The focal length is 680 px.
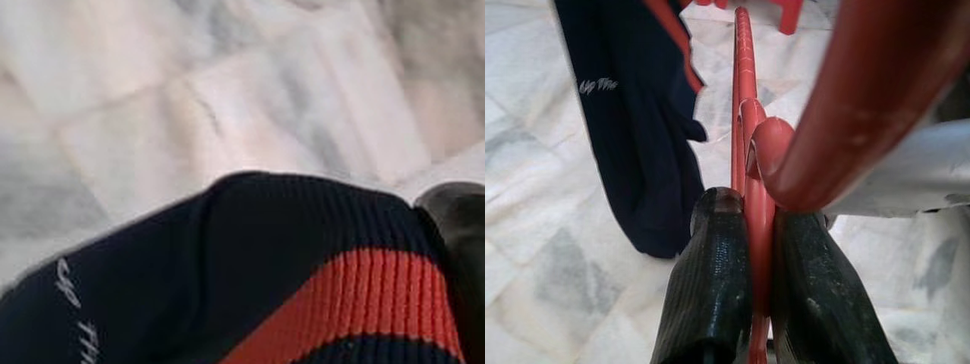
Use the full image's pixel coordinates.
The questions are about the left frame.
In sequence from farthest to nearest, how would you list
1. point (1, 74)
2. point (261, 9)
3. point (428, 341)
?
point (261, 9), point (1, 74), point (428, 341)

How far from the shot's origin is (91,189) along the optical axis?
869 millimetres

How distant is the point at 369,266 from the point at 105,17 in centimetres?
95.1

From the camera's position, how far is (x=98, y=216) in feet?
2.821

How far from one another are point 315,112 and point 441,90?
10.14 inches

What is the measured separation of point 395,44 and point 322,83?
0.579ft

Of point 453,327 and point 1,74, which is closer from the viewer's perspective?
point 453,327

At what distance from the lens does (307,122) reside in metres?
1.017

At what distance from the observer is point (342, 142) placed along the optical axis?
3.371 ft

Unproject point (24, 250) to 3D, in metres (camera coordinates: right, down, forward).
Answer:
(-0.253, 0.081, 0.816)

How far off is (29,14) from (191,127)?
255 mm

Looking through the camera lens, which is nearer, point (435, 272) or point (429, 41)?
point (435, 272)

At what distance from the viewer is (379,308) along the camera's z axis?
2.41 inches

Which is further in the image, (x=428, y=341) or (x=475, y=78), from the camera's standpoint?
(x=475, y=78)

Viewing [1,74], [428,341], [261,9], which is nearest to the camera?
[428,341]

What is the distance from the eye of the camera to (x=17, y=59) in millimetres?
905

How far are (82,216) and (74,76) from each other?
193 millimetres

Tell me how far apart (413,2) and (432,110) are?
0.212 m

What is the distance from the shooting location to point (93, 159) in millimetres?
885

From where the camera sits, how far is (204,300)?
11.1cm

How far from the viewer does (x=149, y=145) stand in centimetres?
91.7

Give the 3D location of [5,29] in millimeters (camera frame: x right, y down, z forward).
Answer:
(-302, -194, 914)

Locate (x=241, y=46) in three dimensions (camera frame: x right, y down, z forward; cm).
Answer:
(0.1, -20.0, 102.7)
